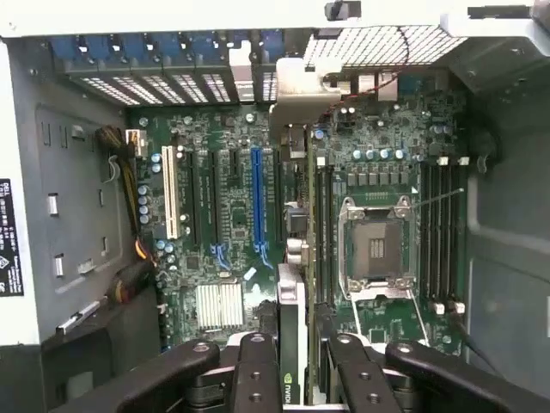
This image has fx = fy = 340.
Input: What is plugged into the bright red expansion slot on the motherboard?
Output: There's no red slot; the bright one is blue.
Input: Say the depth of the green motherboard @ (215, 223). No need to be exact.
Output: 33 cm
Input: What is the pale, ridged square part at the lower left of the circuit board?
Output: A finned heatsink
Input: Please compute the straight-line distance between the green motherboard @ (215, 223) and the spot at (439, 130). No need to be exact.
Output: 24 cm
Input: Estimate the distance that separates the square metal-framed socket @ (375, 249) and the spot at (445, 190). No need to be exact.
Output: 9 cm
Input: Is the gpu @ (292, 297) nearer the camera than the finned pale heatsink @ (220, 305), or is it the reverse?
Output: the gpu
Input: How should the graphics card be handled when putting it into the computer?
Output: Hold it by its edges or bracket and press it straight and evenly into its slot.
